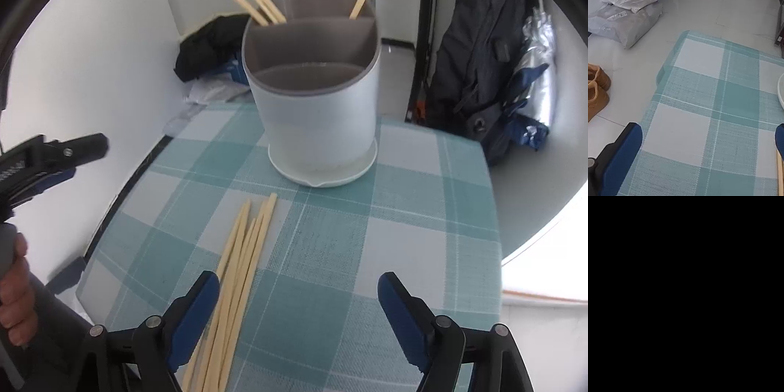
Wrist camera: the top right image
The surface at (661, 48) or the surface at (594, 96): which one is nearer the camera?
The surface at (594, 96).
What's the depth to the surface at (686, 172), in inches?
7.9 inches.
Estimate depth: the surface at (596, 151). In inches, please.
23.6 inches.
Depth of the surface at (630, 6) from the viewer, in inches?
33.6 inches.
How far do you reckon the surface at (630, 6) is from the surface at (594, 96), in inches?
21.3 inches.
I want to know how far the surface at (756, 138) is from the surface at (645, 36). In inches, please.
34.3 inches.
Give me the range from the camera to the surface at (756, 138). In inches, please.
9.0 inches.
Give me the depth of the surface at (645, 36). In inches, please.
36.7 inches.
